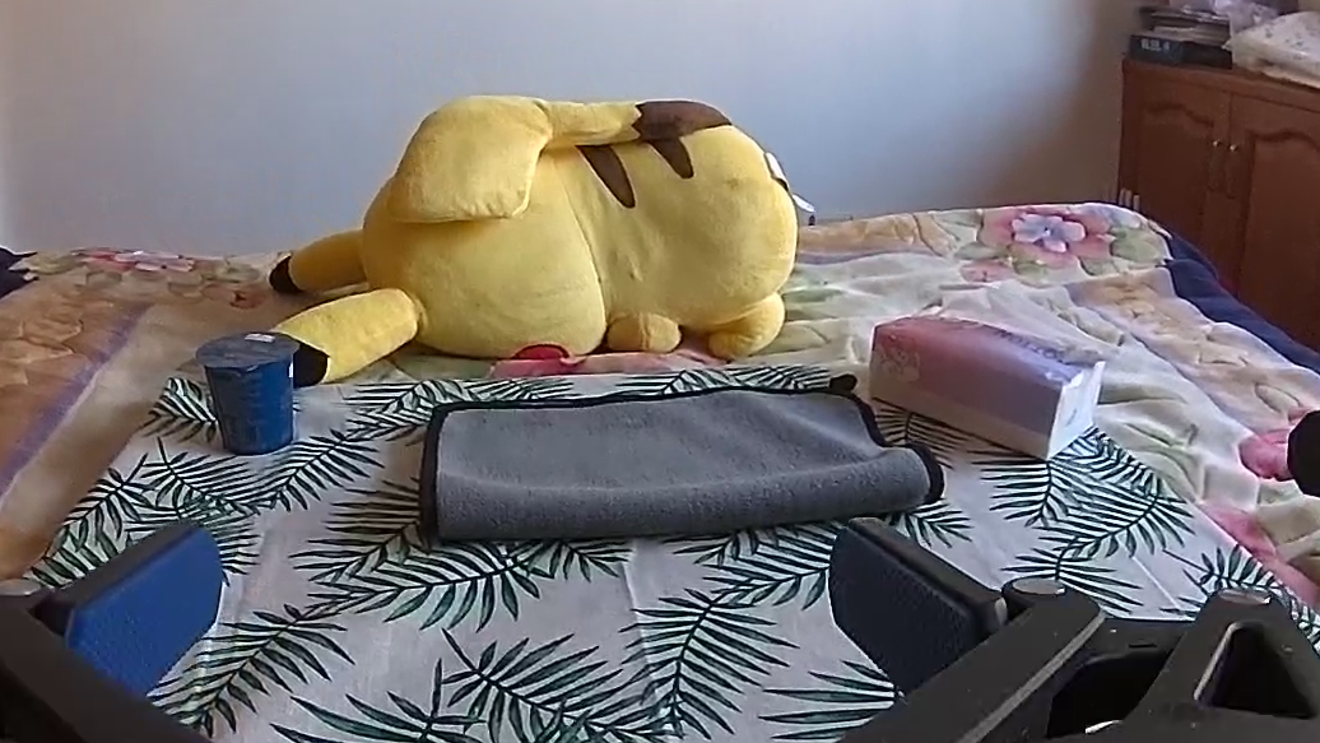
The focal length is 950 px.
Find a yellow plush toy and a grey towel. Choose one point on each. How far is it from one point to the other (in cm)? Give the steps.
Yellow plush toy: at (575, 242), depth ≈ 80.1 cm
Grey towel: at (670, 465), depth ≈ 55.8 cm
Difference in the image plane ≈ 15.6 cm
Depth difference = 80.1 - 55.8 = 24.3 cm
Distance = sqrt(difference in the image plane^2 + depth difference^2) = sqrt(15.6^2 + 24.3^2) = 28.9 cm
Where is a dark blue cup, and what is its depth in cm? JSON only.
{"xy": [252, 391], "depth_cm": 58.6}
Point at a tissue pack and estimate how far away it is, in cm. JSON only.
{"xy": [989, 382], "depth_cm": 58.0}
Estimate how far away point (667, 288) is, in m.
0.815
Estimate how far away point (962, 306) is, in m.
0.916
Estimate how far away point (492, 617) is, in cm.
43.3
